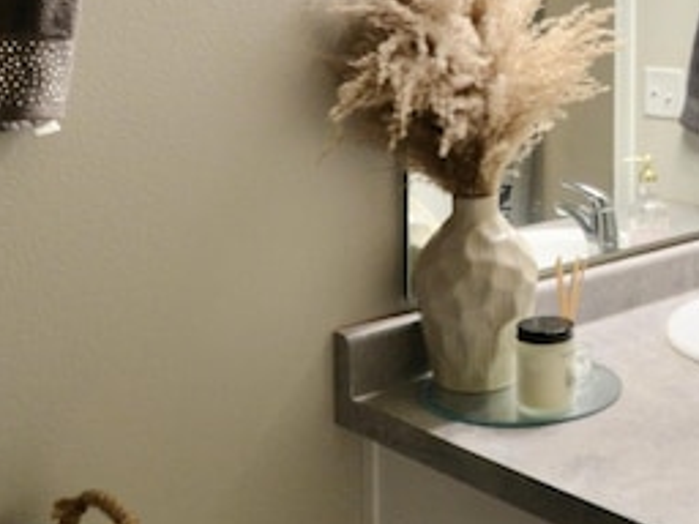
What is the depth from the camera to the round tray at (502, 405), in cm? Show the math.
Edges: (420, 404), (622, 384)
Actual size across the view ≈ 25.0 cm
Apparent size = √((622 − 420)² + (404 − 384)²) = 203 px
Focal length ≈ 1070 px
Distance = focal length × actual size ÷ apparent size = 1070 × 25.0 ÷ 203 = 131.8 cm
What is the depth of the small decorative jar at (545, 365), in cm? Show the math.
Edges: (546, 314), (544, 415)
Actual size across the view ≈ 12.1 cm
Apparent size = √((546 − 544)² + (415 − 314)²) = 101 px
Distance = focal length × actual size ÷ apparent size = 1070 × 12.1 ÷ 101 = 128.2 cm
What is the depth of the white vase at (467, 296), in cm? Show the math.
Edges: (474, 197), (474, 394)
Actual size across the view ≈ 24.5 cm
Apparent size = 394 − 197 = 197 px
Distance = focal length × actual size ÷ apparent size = 1070 × 24.5 ÷ 197 = 133.1 cm
